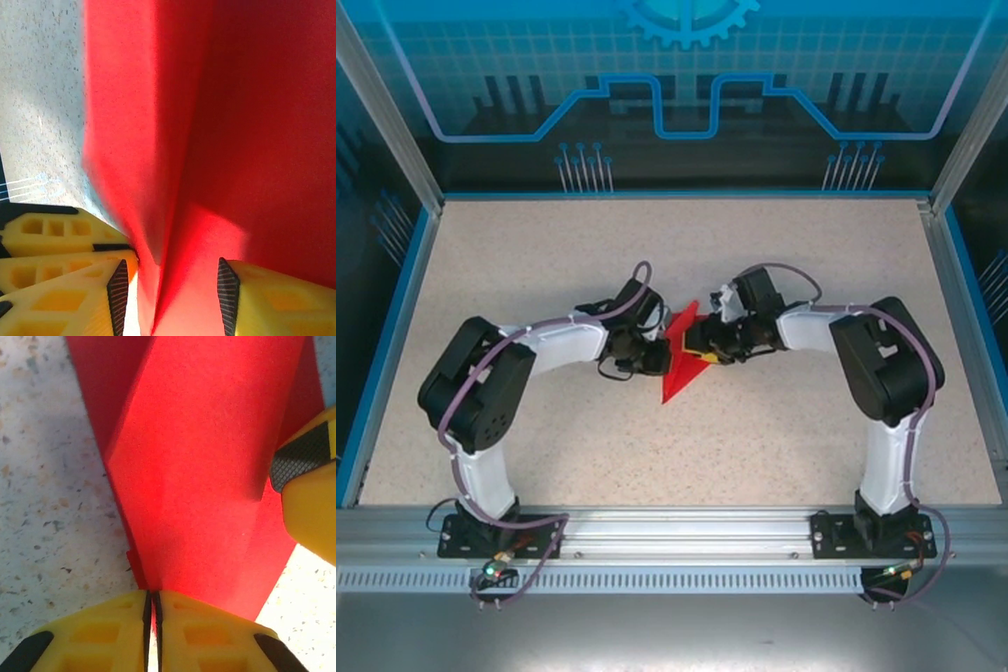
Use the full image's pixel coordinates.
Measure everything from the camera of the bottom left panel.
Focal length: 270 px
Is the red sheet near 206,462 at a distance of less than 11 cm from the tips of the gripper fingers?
Yes

